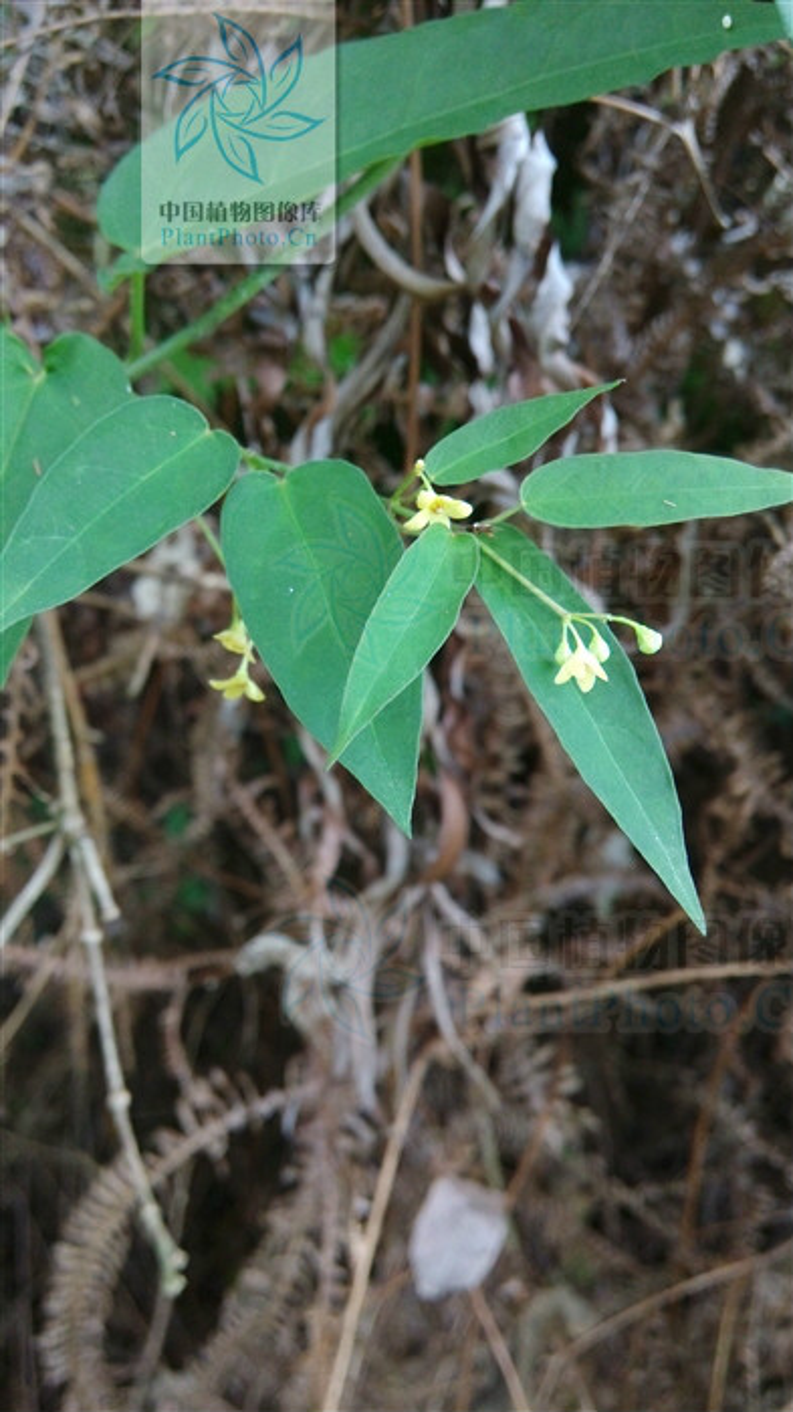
> Depth of the green stem at (249, 285) from the viewer?
(1) 147mm
(2) 304mm
(2)
> Which of the thin stem at (93, 953) and the heart-shaped leaf at (323, 606) is at the greater distance from the camera?
(1) the heart-shaped leaf
(2) the thin stem
(2)
> Quick one: depth of the green leaf at (594, 715)?
(1) 501mm
(2) 241mm
(2)
> In terms of distance from the camera, by what margin does the spot at (515, 916) exceed the spot at (380, 99)?
(1) 35mm
(2) 65mm
(3) 122mm
(4) 230mm
(3)
